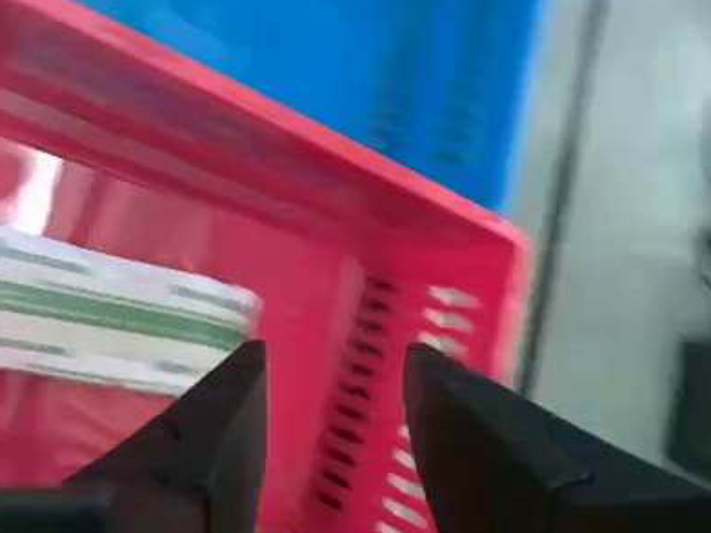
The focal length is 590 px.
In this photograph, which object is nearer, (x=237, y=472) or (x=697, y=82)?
(x=237, y=472)

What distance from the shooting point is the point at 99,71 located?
103 millimetres

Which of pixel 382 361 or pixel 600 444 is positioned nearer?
pixel 600 444

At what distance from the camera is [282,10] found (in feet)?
0.59

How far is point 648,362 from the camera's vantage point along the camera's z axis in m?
2.18

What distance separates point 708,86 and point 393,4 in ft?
8.61

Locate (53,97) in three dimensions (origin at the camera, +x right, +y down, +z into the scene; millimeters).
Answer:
(-63, -35, 116)

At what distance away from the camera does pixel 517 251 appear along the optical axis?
167 millimetres

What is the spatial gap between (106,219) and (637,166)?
2209 mm

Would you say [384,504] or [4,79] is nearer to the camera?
[4,79]

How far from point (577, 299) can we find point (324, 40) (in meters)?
1.84

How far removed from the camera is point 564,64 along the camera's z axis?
1.81 m

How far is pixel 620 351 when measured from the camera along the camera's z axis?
2.06 meters

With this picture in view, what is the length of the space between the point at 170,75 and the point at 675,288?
8.176 ft

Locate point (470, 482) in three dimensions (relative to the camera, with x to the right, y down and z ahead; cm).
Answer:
(1.5, 2.8, 8.0)

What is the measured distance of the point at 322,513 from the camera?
0.610ft

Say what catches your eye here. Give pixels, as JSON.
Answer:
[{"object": "green band", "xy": [79, 306]}]

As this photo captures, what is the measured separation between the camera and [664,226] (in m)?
2.23
